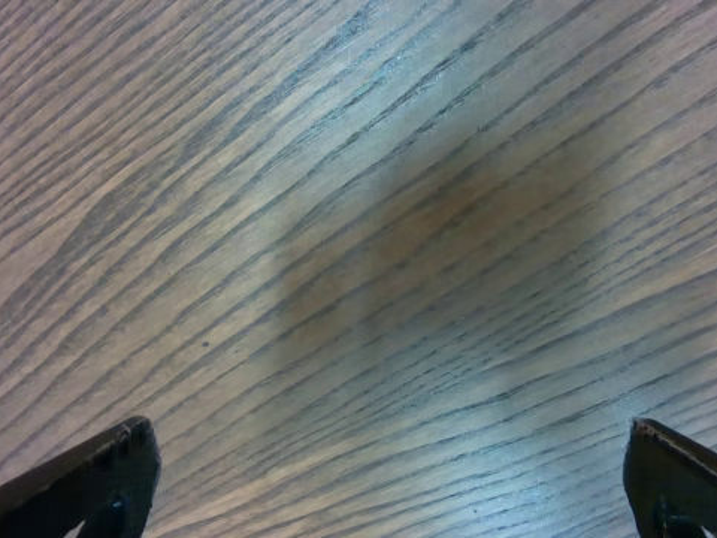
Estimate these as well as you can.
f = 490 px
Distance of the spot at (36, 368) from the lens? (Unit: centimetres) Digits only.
19.7
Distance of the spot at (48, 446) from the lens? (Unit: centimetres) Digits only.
20.6
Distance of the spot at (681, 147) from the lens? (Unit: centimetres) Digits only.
13.8
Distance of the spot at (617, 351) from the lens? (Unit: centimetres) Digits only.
15.6
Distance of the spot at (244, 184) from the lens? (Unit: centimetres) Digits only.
16.5
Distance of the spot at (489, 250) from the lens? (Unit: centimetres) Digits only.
15.5
